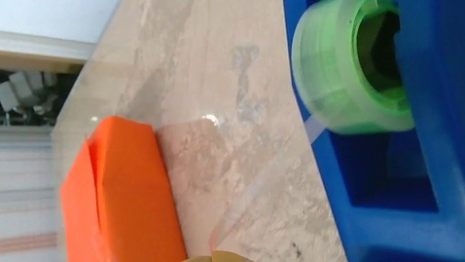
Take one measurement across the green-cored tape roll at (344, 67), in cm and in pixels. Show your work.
True span ≈ 2.8 cm
Opposite edges: (292, 65), (394, 51)
Span in the image = √((394 − 292)² + (65 − 51)²) = 103 px
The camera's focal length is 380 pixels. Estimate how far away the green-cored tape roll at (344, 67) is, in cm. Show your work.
Depth = focal length × true span ÷ span in the image = 380 × 2.8 ÷ 103 = 10.3 cm
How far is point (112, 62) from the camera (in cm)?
52.4
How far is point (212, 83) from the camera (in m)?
0.306
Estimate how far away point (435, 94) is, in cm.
9.7
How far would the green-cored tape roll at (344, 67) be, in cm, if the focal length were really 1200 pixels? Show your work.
Depth = focal length × true span ÷ span in the image = 1200 × 2.8 ÷ 103 = 32.6 cm
